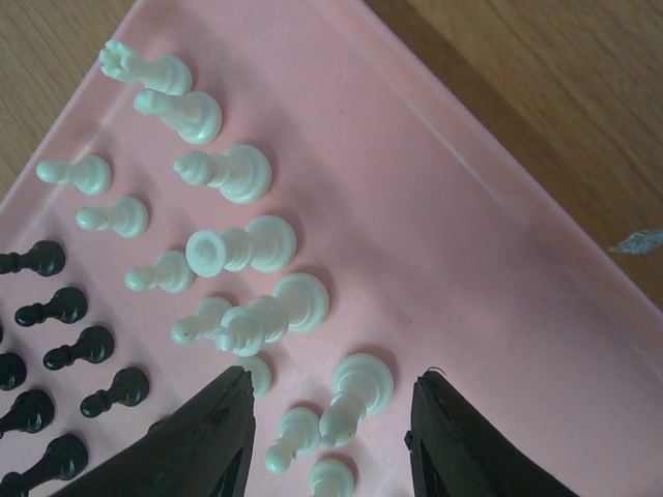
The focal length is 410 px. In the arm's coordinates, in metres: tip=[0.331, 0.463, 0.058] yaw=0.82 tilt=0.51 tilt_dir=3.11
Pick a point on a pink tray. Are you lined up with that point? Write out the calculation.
Pink tray: pixel (454, 268)
Going straight down, the gripper lands at: (377, 345)
Error right in the picture ≈ 0.024 m
Error up in the picture ≈ 0.026 m
Picture right, in the arm's axes = (cos(yaw), sin(yaw)) = (cos(0.82), sin(0.82)) = (0.682, 0.731)
Picture up, in the arm's axes = (-sin(yaw), cos(yaw)) = (-0.731, 0.682)
Move = error right · picture right + error up · picture up = 0.024 · (0.682, 0.731) + 0.026 · (-0.731, 0.682) = (-0.003, 0.035) m
New position = tip + move = (0.331, 0.463) + (-0.003, 0.035) = (0.328, 0.498) m
Length of the move = √((-0.003)² + 0.035²) = 0.035 m
Lined up (within 0.02 m)? 0.035 ≥ 0.02, so no
